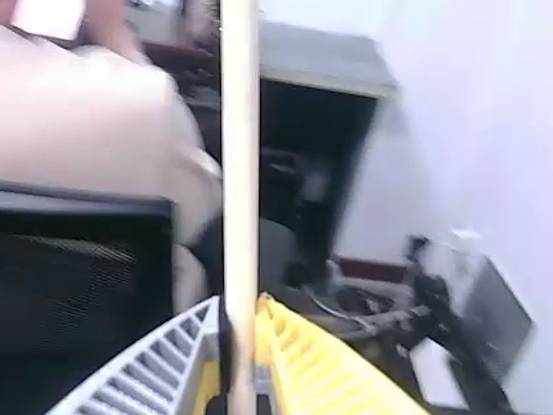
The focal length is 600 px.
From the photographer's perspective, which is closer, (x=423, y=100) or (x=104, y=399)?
(x=104, y=399)

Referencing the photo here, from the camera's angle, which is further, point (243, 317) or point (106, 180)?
point (106, 180)

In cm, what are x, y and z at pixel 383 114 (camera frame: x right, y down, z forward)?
(30.0, -26.0, 169.0)

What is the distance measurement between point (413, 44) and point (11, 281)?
147.7cm

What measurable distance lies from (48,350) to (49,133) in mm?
182

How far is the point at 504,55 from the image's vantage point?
54.18 inches

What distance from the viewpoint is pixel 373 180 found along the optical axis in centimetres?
178.7

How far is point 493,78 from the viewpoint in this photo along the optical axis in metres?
1.41

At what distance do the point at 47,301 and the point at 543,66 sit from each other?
43.61 inches

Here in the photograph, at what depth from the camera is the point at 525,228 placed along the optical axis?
4.125 feet

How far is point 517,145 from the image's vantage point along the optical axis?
130.3 centimetres

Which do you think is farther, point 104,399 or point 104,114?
point 104,114

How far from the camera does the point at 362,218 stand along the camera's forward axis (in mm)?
1851

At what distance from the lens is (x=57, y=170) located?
1.522 feet

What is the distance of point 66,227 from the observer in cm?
43.1

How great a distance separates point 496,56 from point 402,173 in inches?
17.97

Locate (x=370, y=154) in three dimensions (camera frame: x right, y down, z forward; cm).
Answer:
(27.2, -15.3, 174.3)

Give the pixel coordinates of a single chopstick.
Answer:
(239,158)
